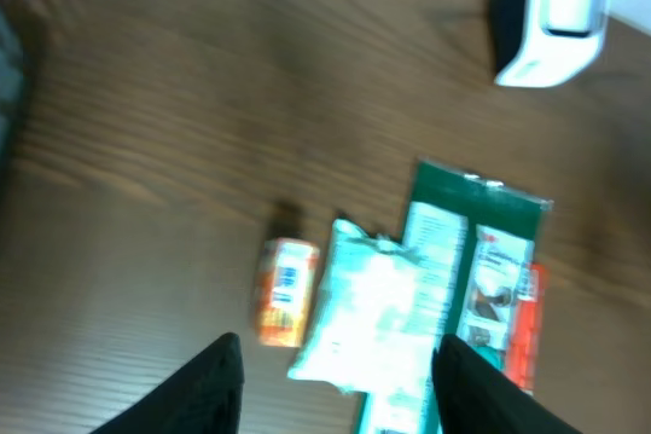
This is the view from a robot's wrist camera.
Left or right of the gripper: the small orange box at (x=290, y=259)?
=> Left.
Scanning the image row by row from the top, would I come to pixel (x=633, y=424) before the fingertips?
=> No.
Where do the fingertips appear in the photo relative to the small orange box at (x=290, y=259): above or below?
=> Below.
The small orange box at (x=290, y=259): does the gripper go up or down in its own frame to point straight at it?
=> Down.
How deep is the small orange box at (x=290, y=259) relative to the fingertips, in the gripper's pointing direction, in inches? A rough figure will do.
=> 7 in.
